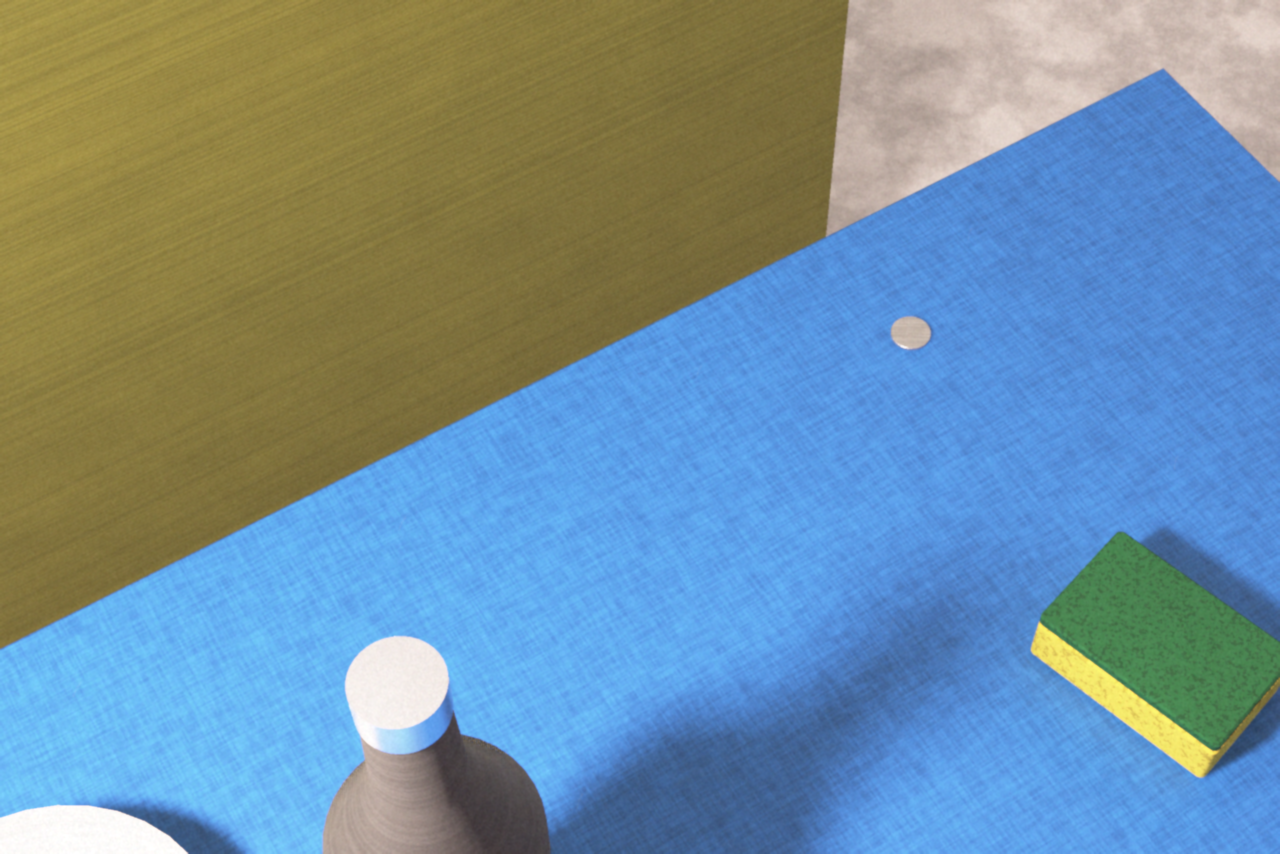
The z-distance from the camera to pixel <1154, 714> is thirty-five inches.
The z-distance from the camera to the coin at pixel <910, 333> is forty-one inches.
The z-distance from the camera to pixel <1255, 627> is thirty-six inches.
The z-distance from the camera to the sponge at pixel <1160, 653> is thirty-six inches.
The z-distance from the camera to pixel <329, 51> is forty-eight inches.
